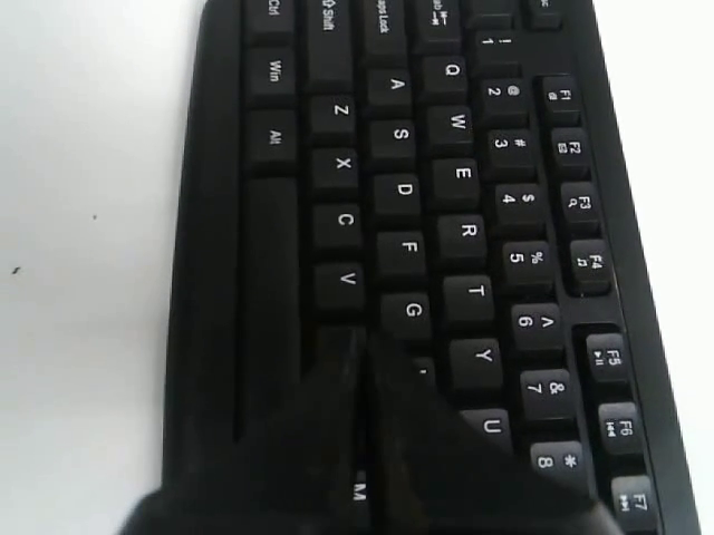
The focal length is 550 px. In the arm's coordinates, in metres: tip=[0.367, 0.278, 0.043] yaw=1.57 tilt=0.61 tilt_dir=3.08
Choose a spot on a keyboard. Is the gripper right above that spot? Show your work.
Keyboard: at (405, 172)
Going straight down, the gripper lands at: (353, 396)
Error right in the picture ≈ 0.016 m
Error up in the picture ≈ 0.070 m
Picture right, in the arm's axes = (cos(yaw), sin(yaw)) = (cos(1.57), sin(1.57)) = (0.001, 1.000)
Picture up, in the arm's axes = (-sin(yaw), cos(yaw)) = (-1.000, 0.001)
Move = error right × picture right + error up × picture up = 0.016 × (0.001, 1.000) + 0.070 × (-1.000, 0.001) = (-0.070, 0.016) m
Target = tip + move = (0.367, 0.278) + (-0.070, 0.016) = (0.297, 0.294) m
Length of the move = √((-0.070)² + 0.016²) = 0.072 m
Lined up (within 0.02 m)? 0.072 ≥ 0.02, so no
